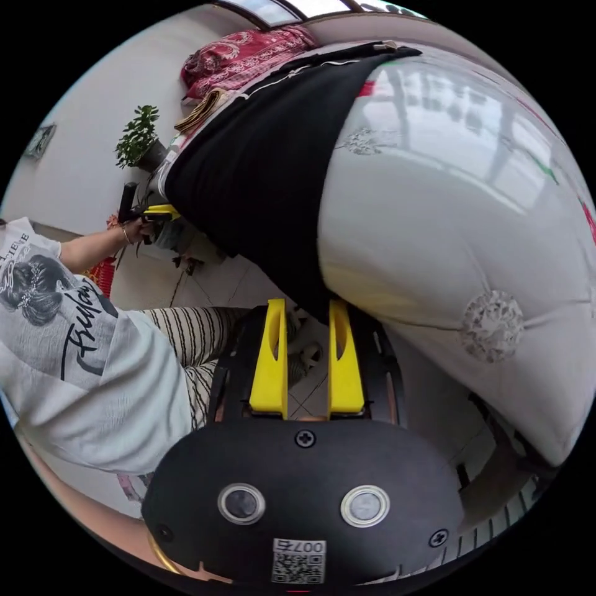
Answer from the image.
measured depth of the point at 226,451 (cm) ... 4.0
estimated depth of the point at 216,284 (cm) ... 106.3
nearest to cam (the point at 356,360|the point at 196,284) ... point at 356,360
